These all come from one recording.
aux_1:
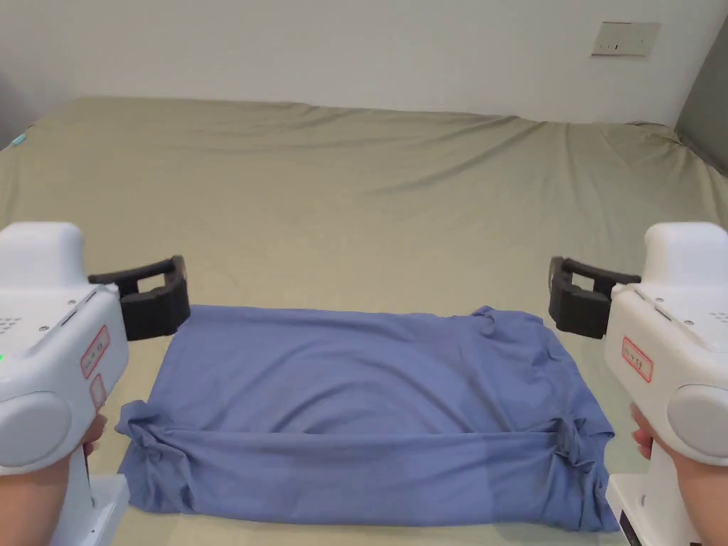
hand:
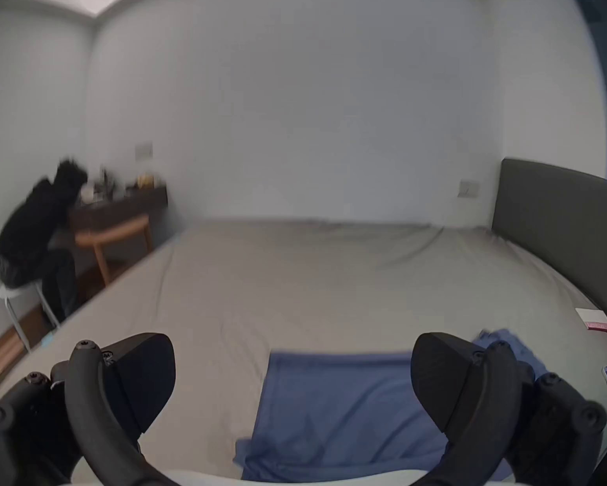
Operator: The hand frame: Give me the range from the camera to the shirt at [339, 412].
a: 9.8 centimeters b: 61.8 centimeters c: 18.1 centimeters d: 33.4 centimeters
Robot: d: 33.4 centimeters
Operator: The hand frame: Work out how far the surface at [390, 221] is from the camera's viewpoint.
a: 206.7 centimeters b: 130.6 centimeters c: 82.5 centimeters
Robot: b: 130.6 centimeters
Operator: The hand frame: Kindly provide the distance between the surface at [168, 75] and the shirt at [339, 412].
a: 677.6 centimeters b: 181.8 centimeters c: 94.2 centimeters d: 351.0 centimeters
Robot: b: 181.8 centimeters
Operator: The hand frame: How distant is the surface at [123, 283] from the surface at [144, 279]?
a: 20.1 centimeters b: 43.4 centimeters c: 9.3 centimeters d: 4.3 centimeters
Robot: c: 9.3 centimeters
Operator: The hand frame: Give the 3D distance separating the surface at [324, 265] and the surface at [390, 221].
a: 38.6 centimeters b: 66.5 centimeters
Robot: b: 66.5 centimeters
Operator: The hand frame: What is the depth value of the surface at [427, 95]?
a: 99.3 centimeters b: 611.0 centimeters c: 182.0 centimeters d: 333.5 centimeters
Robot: a: 99.3 centimeters
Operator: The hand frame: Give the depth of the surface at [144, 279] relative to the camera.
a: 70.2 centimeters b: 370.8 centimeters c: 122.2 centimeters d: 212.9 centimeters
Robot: a: 70.2 centimeters
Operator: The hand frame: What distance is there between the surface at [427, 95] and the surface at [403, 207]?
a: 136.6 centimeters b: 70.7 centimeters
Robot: b: 70.7 centimeters
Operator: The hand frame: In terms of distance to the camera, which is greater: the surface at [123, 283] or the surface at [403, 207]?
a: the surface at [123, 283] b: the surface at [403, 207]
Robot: b: the surface at [403, 207]
